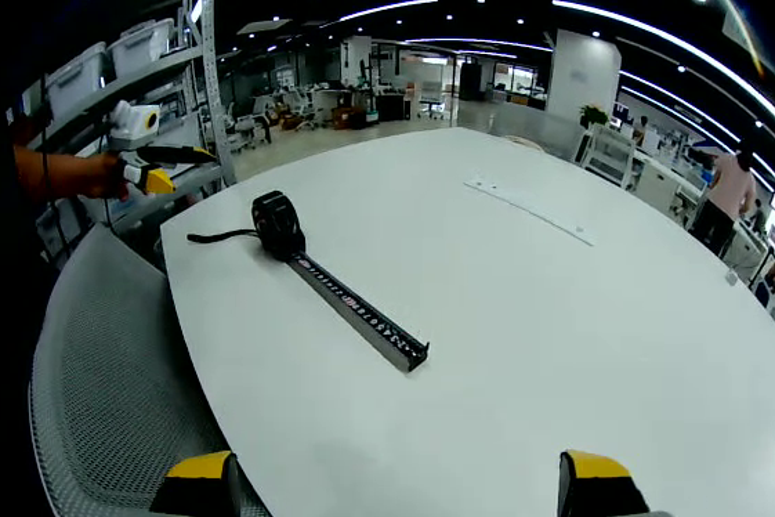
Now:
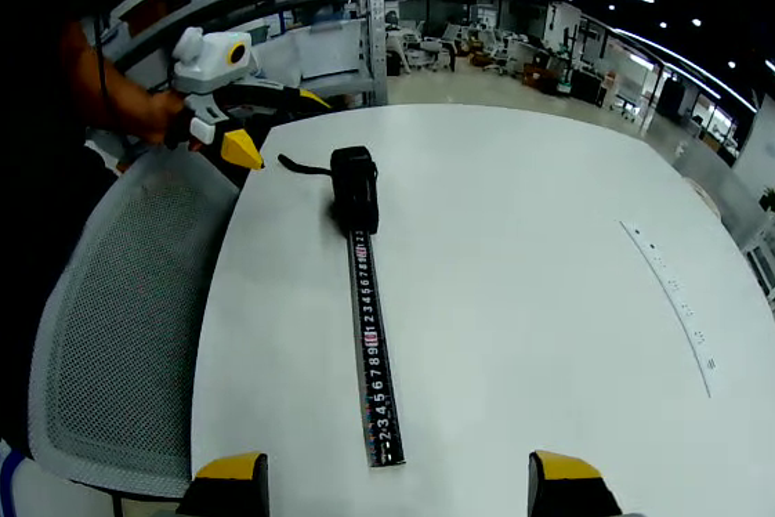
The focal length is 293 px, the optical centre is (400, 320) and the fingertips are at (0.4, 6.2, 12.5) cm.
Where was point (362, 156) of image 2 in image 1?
[277, 196]
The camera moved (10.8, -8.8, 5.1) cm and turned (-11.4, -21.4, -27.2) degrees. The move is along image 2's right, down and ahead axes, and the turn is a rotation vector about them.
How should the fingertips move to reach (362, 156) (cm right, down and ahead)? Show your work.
In image 1: (277, 196)
Lens distortion: large, but it mostly cancels out here
Without the rotation = (277, 196) rotated by (11.4, 21.4, 27.2) degrees = (470, 108)
Disparity in x = 470 - 362 = 108 px
Pixels from centre = 470 - 400 = 70 px
Depth = (focal length × move right - pixels from centre × move ahead) / disparity = (293 × 10.8 - 70 × 5.1) / 108 = (3164.4 - 357) / 108 = 2807.4 / 108 = 26.0 cm
Right of the camera ≈ -3.8 cm
Down from the camera ≈ -16.4 cm
From the fingertips = (right, down, depth) - fingertips = (-3.8, -16.4, 26.0) - (0.4, 6.2, 12.5) = (-4.2, -22.6, 13.5) cm
Would closing now pinch that exact spot? no
